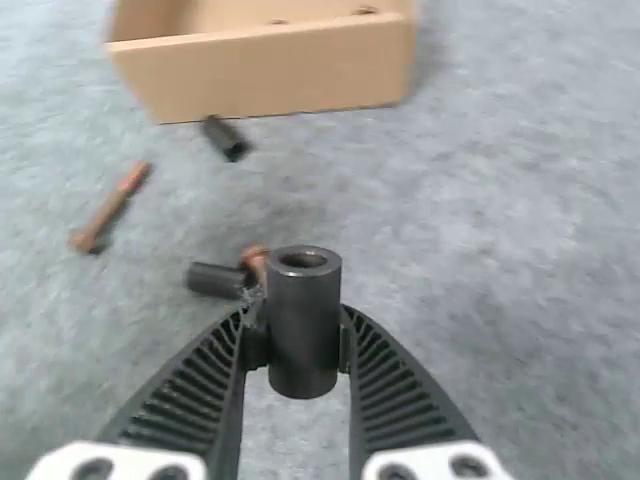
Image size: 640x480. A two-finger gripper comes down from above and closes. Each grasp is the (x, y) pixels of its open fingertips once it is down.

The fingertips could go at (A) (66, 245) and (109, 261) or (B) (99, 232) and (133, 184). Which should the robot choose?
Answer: A

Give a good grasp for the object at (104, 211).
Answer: [[97, 203], [136, 213]]

